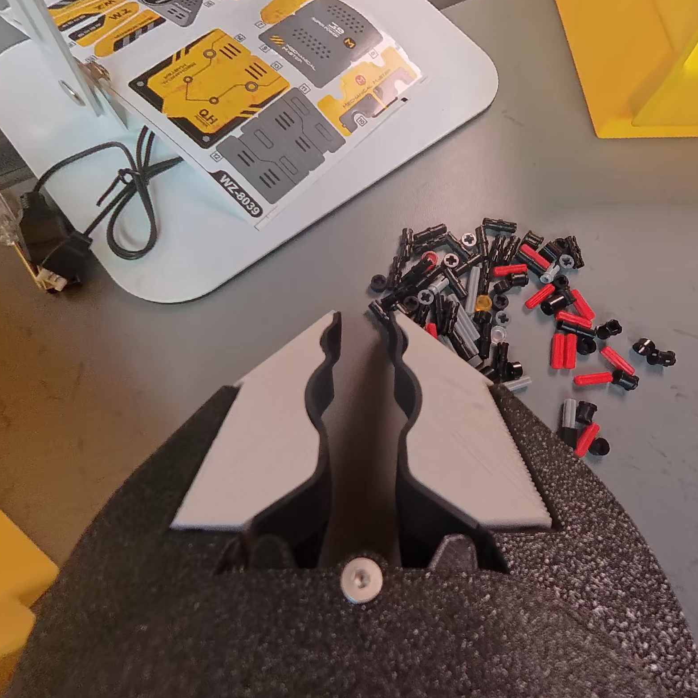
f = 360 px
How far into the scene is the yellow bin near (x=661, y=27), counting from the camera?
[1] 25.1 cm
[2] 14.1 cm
[2]
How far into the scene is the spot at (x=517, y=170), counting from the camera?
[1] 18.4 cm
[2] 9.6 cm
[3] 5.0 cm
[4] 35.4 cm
[1]
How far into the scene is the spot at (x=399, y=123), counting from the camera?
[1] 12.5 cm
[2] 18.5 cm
[2]
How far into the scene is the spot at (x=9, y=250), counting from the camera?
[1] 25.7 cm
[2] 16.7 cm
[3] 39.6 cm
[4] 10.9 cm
[2]
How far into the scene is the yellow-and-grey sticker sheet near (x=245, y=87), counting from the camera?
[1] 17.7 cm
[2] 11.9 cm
[1]
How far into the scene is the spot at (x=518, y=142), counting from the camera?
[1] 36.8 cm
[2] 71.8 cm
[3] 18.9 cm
[3]
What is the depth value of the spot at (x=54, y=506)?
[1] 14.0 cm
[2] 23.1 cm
[1]
